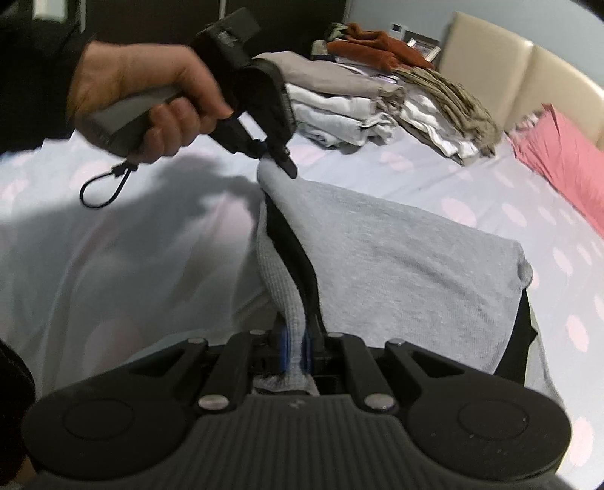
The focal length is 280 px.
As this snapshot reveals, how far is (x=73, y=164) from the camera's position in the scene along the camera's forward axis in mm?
356

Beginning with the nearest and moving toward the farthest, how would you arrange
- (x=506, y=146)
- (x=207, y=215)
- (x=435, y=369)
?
(x=435, y=369)
(x=207, y=215)
(x=506, y=146)

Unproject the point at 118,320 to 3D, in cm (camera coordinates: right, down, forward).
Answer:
(-15.9, 6.1, 21.2)

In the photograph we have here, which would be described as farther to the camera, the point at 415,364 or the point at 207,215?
the point at 207,215

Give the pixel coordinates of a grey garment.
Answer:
(396, 256)

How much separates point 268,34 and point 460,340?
1821 mm

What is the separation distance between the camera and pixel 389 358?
0.273 feet

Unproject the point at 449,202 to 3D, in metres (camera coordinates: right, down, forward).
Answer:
(0.254, -0.083, 0.416)

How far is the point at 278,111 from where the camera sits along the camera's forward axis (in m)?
0.23

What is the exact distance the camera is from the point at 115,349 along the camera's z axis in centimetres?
19.4

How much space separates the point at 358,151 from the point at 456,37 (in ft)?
4.22

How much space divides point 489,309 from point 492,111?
4.372 feet

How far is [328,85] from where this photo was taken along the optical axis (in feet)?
1.37

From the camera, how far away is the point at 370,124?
1.425 ft

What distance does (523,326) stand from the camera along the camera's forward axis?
24.3cm

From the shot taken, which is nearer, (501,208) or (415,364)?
(415,364)

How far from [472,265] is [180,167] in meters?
0.42

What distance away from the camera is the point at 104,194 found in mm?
318
